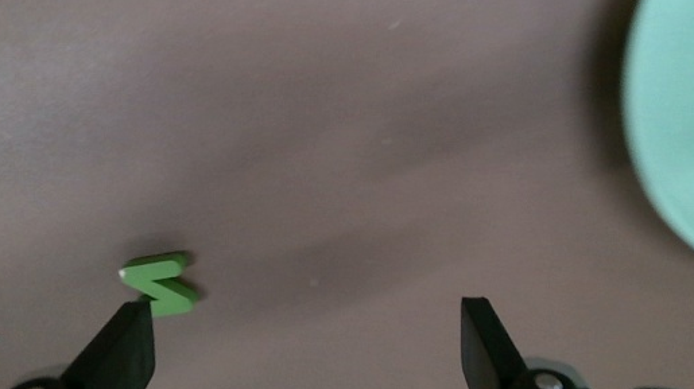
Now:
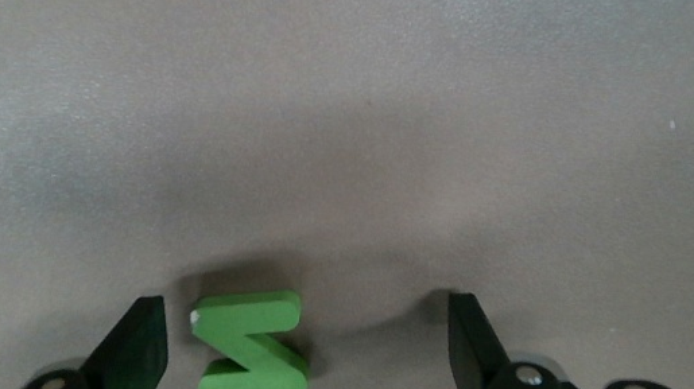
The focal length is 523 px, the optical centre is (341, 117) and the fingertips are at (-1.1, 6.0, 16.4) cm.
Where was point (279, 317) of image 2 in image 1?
[170, 270]
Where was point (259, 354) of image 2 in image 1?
[161, 290]
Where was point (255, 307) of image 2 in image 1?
[156, 265]
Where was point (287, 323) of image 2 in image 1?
[174, 273]
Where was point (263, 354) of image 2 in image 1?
[164, 290]
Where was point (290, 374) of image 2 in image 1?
[180, 300]
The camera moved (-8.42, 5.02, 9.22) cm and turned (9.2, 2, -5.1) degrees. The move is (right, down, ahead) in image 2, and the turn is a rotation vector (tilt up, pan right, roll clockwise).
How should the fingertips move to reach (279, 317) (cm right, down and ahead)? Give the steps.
Match in image 1: (170, 270)
Lens distortion: small
Corrected for the turn = (170, 270) rotated by (-9.2, -2, 5.1) degrees = (120, 351)
Parallax in x = 120 - 279 = -159 px
Pixels from centre = 120 - 341 = -221 px
Depth = (focal length · move right - pixels from centre · move ahead) / parallax = (523 · (-8.42) - (-221) · 9.22) / (-159) = (-4403.66 - (-2037.62)) / (-159) = -2366.04 / (-159) = 14.9 cm
Right of the camera = (x - centre x) · depth / focal length = (279 - 341) · 14.9 / 523 = -1.8 cm
Down from the camera = (y - centre y) · depth / focal length = (317 - 117) · 14.9 / 523 = 5.7 cm
From the fingertips = (right, down, depth) - fingertips = (-1.8, 5.7, 14.9) - (-1.1, 6.0, 16.4) = (-0.7, -0.3, -1.5) cm
Is that point where the fingertips would close? yes
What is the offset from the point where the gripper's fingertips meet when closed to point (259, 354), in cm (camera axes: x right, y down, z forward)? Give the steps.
Match in image 1: (161, 290)
Lens distortion: small
Corrected for the turn = (161, 290) rotated by (-9.2, -2, 5.1) degrees = (107, 373)
Parallax in x = 107 - 259 = -152 px
Pixels from centre = 107 - 341 = -234 px
Depth = (focal length · move right - pixels from centre · move ahead) / parallax = (523 · (-8.42) - (-234) · 9.22) / (-152) = (-4403.66 - (-2157.48)) / (-152) = -2246.18 / (-152) = 14.8 cm
Right of the camera = (x - centre x) · depth / focal length = (259 - 341) · 14.8 / 523 = -2.3 cm
Down from the camera = (y - centre y) · depth / focal length = (354 - 117) · 14.8 / 523 = 6.7 cm
From the fingertips = (right, down, depth) - fingertips = (-2.3, 6.7, 14.8) - (-1.1, 6.0, 16.4) = (-1.2, 0.7, -1.6) cm
Is that point where the fingertips would close? yes
